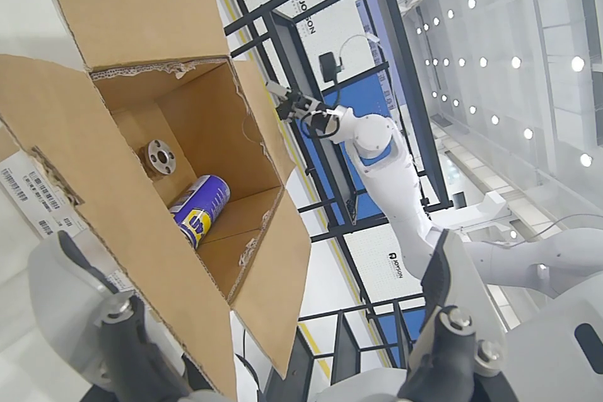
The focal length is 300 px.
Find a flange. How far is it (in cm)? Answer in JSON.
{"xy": [159, 157], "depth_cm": 46.1}
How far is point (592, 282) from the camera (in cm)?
38.9
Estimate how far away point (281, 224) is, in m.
0.48
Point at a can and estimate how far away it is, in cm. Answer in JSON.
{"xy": [202, 206], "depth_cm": 45.1}
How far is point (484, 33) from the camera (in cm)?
467.0
